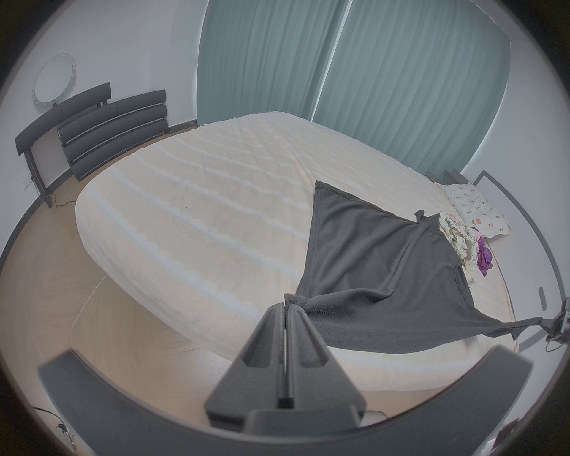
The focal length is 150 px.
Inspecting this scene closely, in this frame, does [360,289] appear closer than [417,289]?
Yes

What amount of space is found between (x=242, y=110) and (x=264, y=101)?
313 mm

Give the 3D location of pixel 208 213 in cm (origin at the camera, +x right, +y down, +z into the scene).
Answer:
(-13.7, -2.5, 26.0)

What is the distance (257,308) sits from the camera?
0.597 ft

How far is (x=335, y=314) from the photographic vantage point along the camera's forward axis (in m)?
0.18

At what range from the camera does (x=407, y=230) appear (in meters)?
0.37

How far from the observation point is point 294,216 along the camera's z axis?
306mm

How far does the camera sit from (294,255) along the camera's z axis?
0.25 m

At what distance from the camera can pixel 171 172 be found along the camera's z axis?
12.44 inches

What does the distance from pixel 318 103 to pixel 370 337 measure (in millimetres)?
1765

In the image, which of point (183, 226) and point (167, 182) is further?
point (167, 182)

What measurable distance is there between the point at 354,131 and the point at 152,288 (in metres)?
1.80

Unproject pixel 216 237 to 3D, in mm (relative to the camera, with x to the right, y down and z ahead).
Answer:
(-109, 15, 233)

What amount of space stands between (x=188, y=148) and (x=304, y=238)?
0.45m

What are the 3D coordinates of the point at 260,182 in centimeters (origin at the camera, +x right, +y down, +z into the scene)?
(-5.8, -10.8, 35.8)

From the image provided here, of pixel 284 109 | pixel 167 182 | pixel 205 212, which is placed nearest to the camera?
pixel 205 212

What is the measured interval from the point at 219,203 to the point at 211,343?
239mm

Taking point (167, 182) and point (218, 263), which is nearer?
point (218, 263)

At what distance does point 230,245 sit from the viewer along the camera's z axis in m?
0.23

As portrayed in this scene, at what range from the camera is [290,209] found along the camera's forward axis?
1.042ft

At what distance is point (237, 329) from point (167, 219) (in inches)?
8.34

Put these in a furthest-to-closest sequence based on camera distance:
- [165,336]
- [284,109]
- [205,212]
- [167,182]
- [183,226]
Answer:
[284,109] → [165,336] → [167,182] → [205,212] → [183,226]

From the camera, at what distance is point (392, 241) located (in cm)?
32.2
